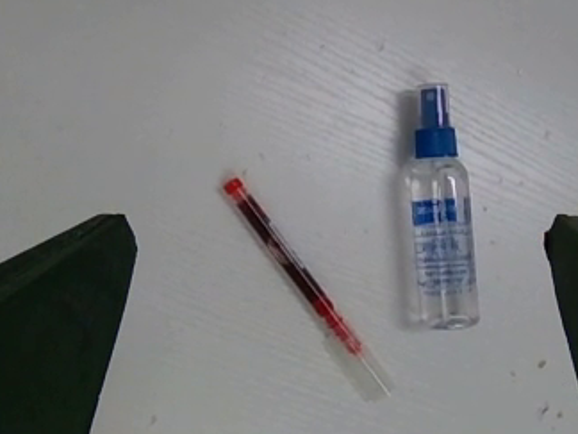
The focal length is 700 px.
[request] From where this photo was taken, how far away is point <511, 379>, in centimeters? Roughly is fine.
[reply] 40 centimeters.
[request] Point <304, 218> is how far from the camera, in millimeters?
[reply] 371 millimeters.
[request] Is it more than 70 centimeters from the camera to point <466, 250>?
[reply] No.
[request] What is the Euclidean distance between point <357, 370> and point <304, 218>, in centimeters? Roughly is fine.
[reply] 9 centimeters.
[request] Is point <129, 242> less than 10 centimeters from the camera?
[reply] No.
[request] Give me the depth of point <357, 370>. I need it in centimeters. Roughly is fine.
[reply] 38 centimeters.
